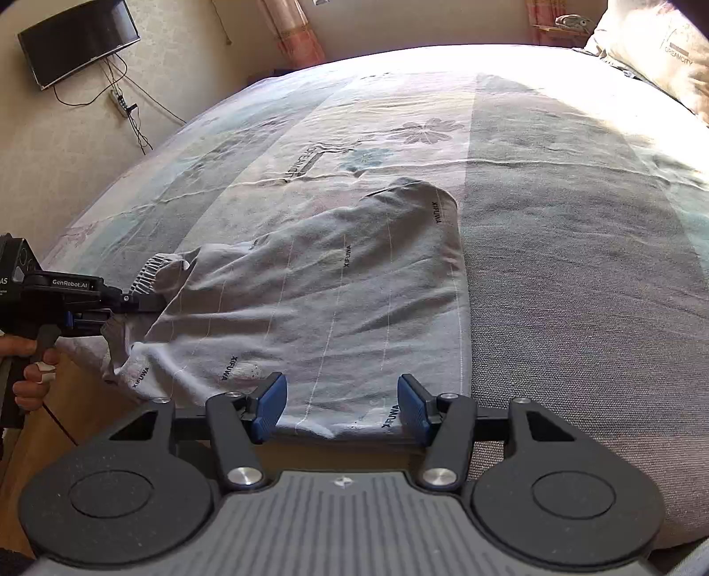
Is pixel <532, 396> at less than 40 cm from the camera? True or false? true
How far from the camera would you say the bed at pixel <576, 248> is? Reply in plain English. From the viewpoint of this photo, the bed at pixel <576, 248> is 21.0 cm away.
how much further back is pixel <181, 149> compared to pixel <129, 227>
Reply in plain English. Along the optical axis, pixel <181, 149> is offset behind pixel <129, 227> by 28.8 cm.
